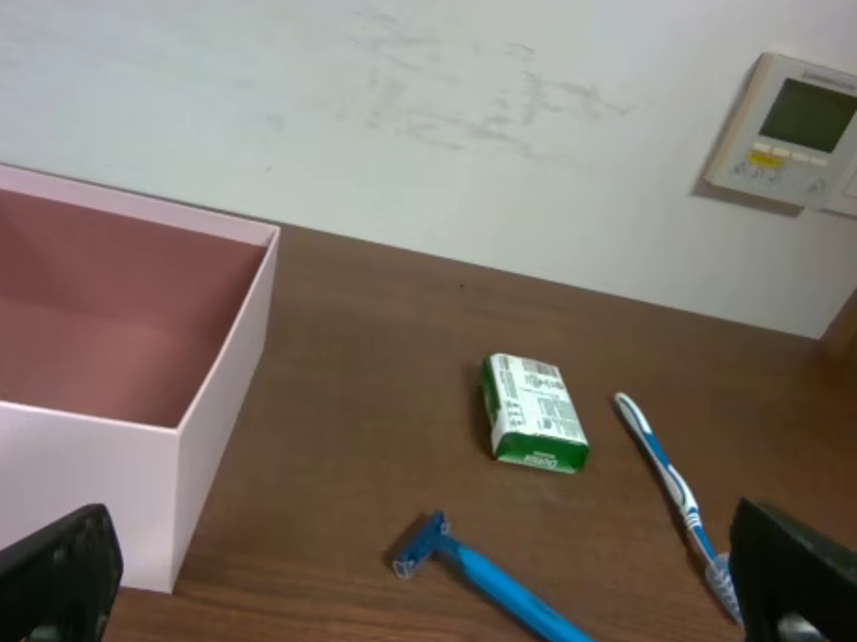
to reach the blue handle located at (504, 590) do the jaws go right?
Yes.
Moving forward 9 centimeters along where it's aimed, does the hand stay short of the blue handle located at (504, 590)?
Yes.
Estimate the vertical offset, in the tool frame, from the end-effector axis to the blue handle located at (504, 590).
Down 16.3 centimeters.
